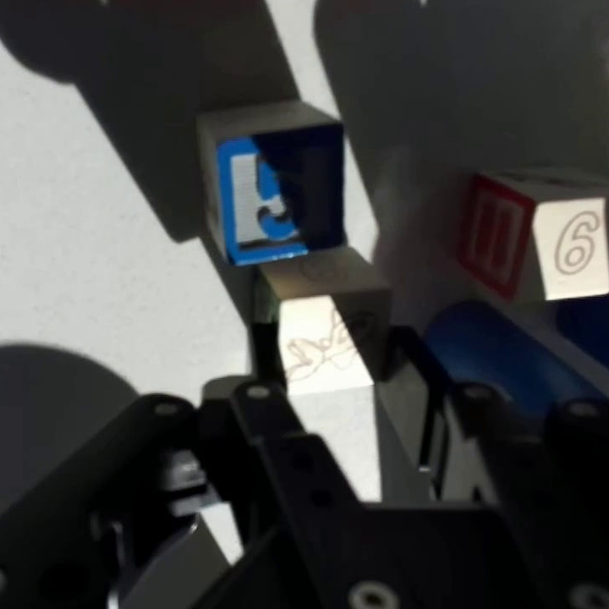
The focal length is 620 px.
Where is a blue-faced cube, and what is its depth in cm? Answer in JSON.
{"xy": [274, 142], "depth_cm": 13.4}
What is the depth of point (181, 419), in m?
0.115
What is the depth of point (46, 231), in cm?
16.5
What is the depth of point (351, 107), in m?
0.164
